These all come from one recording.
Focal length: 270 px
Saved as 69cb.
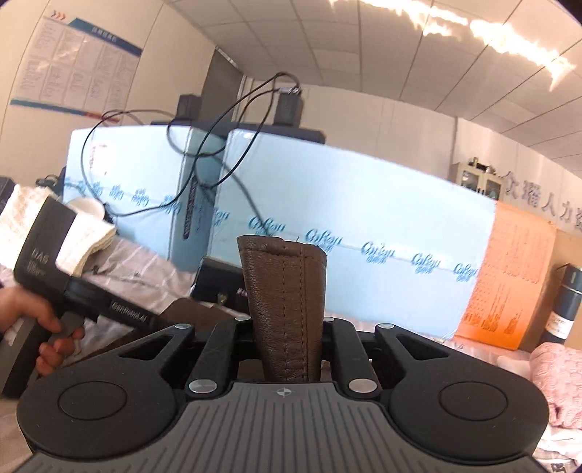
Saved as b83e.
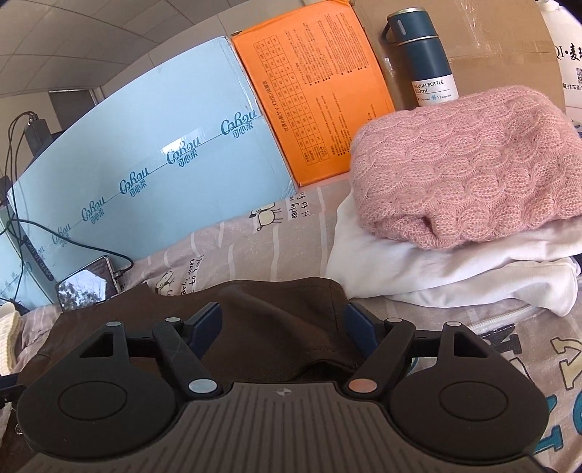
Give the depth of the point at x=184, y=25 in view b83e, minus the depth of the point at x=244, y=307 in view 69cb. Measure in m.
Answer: 2.37 m
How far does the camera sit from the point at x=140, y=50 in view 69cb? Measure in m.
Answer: 1.87 m
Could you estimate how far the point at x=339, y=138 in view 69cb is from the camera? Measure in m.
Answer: 3.88 m
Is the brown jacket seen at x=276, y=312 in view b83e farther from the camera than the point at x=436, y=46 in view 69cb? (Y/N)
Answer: N
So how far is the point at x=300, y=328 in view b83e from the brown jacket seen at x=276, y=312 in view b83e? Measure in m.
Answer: 0.02 m
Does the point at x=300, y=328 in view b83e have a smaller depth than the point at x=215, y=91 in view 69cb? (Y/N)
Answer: Y
